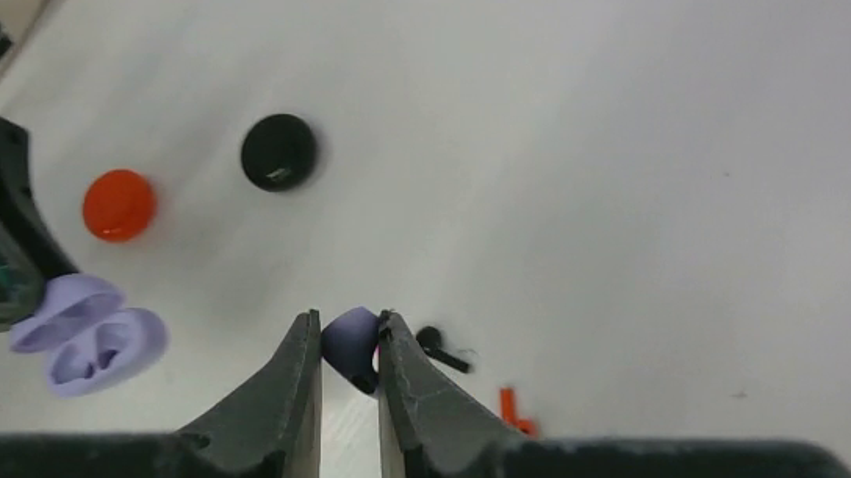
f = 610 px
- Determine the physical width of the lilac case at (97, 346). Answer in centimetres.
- 4.5cm
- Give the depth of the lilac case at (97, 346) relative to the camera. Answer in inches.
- 9.0in
